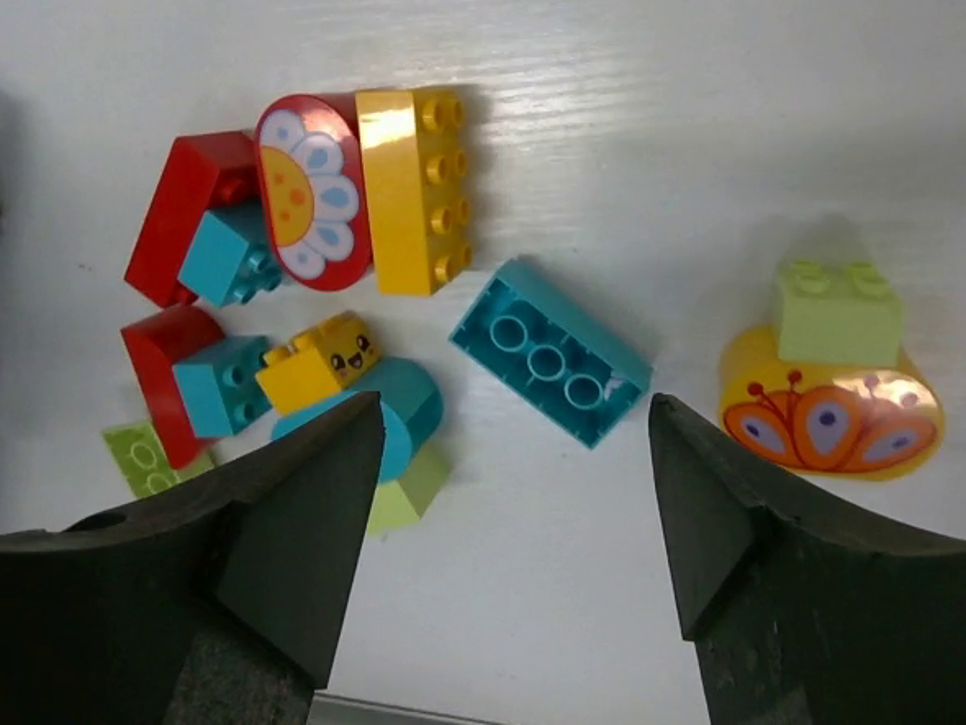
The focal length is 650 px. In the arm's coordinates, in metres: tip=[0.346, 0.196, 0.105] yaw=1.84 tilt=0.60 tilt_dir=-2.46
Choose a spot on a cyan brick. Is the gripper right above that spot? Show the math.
Cyan brick: pixel (547, 360)
Where the gripper would land: (580, 317)
Error right in the image ≈ -0.012 m
Error up in the image ≈ -0.015 m
Image right, in the arm's axes = (cos(yaw), sin(yaw)) = (cos(1.84), sin(1.84)) = (-0.266, 0.964)
Image up, in the arm's axes = (-sin(yaw), cos(yaw)) = (-0.964, -0.266)
Move = error right × image right + error up × image up = -0.012 × (-0.266, 0.964) + (-0.015) × (-0.964, -0.266) = (0.018, -0.008) m
Goal = tip + move = (0.346, 0.196) + (0.018, -0.008) = (0.364, 0.188) m
Length of the move = √(0.018² + (-0.008)²) = 0.01970 m
Lined up (within 0.02 m)? 0.01970 < 0.02, so yes
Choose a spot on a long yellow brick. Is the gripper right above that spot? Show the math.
Long yellow brick: pixel (413, 189)
Where the gripper would land: (580, 317)
Error right in the image ≈ -0.049 m
Error up in the image ≈ 0.044 m
Image right, in the arm's axes = (cos(yaw), sin(yaw)) = (cos(1.84), sin(1.84)) = (-0.266, 0.964)
Image up, in the arm's axes = (-sin(yaw), cos(yaw)) = (-0.964, -0.266)
Move = error right × image right + error up × image up = -0.049 × (-0.266, 0.964) + 0.044 × (-0.964, -0.266) = (-0.029, -0.059) m
Goal = tip + move = (0.346, 0.196) + (-0.029, -0.059) = (0.317, 0.137) m
Length of the move = √((-0.029)² + (-0.059)²) = 0.066 m
Lined up (within 0.02 m)? 0.066 ≥ 0.02, so no
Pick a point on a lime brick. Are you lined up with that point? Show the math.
Lime brick: pixel (835, 310)
Where the gripper would land: (580, 317)
Error right in the image ≈ 0.075 m
Error up in the image ≈ 0.012 m
Image right, in the arm's axes = (cos(yaw), sin(yaw)) = (cos(1.84), sin(1.84)) = (-0.266, 0.964)
Image up, in the arm's axes = (-sin(yaw), cos(yaw)) = (-0.964, -0.266)
Move = error right × image right + error up × image up = 0.075 × (-0.266, 0.964) + 0.012 × (-0.964, -0.266) = (-0.032, 0.069) m
Goal = tip + move = (0.346, 0.196) + (-0.032, 0.069) = (0.314, 0.265) m
Length of the move = √((-0.032)² + 0.069²) = 0.076 m
Lined up (within 0.02 m)? 0.076 ≥ 0.02, so no
